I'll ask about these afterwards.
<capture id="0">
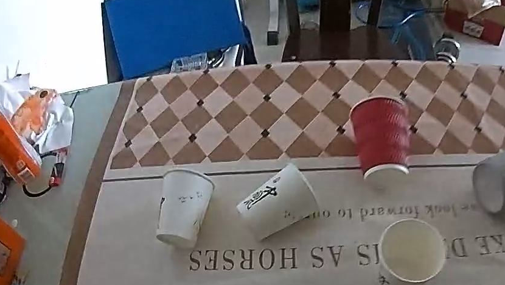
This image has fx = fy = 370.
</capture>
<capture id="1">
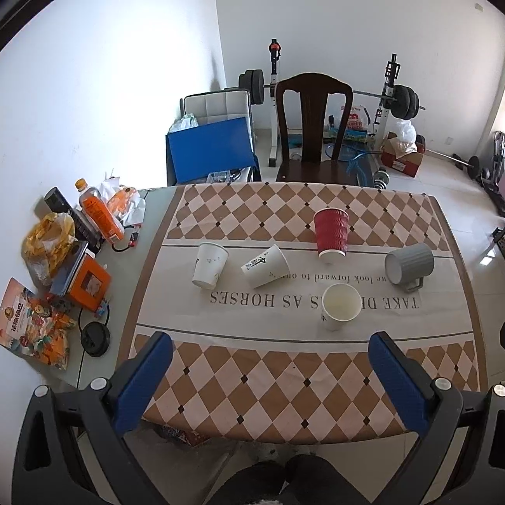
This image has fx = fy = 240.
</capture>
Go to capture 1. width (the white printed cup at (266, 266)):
62 mm.
